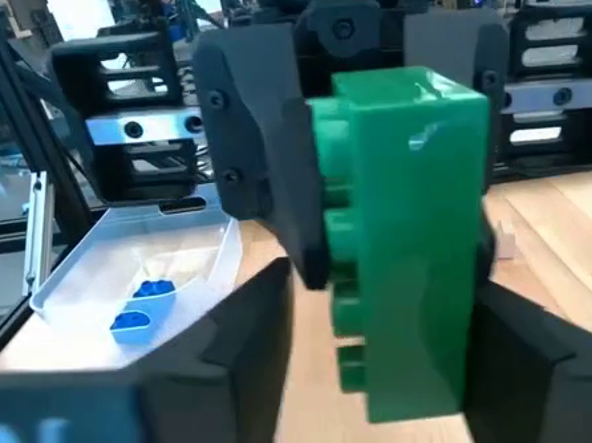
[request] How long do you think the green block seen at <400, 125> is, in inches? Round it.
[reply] Approximately 3 inches.
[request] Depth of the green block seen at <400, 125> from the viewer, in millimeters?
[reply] Approximately 64 millimeters.
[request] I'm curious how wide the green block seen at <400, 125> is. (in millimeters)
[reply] Approximately 25 millimeters.
